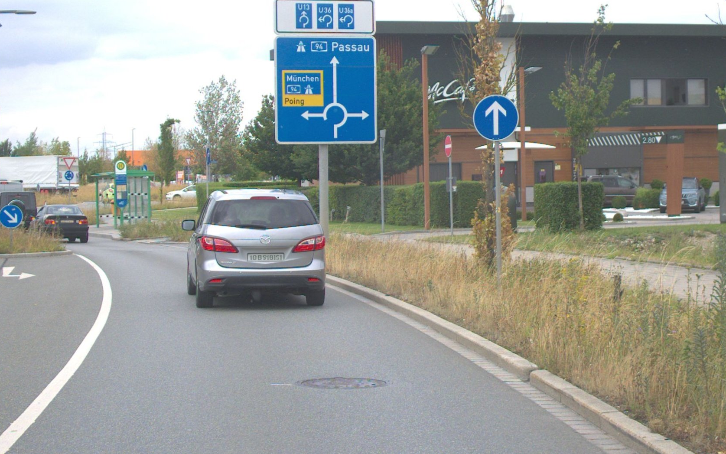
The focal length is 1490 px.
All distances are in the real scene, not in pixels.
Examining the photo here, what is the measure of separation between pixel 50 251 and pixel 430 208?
1772 cm

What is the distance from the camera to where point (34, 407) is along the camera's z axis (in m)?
10.7

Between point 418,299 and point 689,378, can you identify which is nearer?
point 689,378

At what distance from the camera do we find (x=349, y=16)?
35998mm

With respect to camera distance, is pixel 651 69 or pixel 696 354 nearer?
pixel 696 354

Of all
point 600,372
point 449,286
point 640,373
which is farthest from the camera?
point 449,286

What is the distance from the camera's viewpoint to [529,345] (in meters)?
13.8

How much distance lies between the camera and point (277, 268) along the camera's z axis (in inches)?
751

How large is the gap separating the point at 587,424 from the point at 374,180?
158 ft

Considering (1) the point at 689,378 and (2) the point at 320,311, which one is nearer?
(1) the point at 689,378

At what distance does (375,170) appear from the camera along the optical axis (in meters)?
56.3

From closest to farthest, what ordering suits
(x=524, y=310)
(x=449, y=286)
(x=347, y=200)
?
(x=524, y=310) → (x=449, y=286) → (x=347, y=200)

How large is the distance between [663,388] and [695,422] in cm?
114

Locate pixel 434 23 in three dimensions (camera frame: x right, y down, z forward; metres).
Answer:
(3.51, -9.90, 72.54)

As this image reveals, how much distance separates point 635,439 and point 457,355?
17.6 ft

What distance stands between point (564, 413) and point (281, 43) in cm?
2634

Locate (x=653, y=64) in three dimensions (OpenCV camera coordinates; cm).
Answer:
(1532, -852, 7830)

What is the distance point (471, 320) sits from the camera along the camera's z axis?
1650 centimetres

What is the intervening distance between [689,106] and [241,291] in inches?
2493

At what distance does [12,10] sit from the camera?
1734 inches

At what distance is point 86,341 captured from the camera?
1553cm

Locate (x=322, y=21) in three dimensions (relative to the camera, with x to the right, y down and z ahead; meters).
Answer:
(-0.98, -4.94, 35.87)

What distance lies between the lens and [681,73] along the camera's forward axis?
78869 mm
